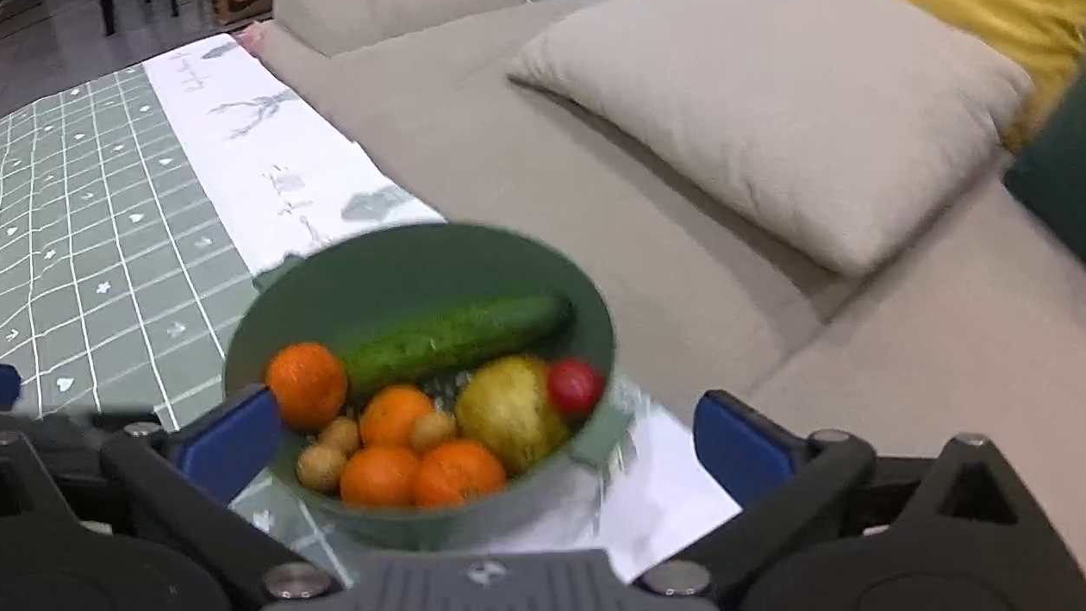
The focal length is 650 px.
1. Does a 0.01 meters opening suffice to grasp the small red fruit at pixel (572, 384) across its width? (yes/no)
No
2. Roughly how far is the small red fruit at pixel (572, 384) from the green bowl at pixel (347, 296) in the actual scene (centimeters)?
They're about 15.7 centimeters apart.
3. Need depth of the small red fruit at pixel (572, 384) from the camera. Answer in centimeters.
It's 29.1 centimeters away.
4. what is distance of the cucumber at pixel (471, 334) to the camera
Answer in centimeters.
About 34.5 centimeters.
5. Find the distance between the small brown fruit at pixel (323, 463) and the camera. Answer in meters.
Roughly 0.309 meters.
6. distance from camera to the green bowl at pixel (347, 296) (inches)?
15.1 inches from the camera.
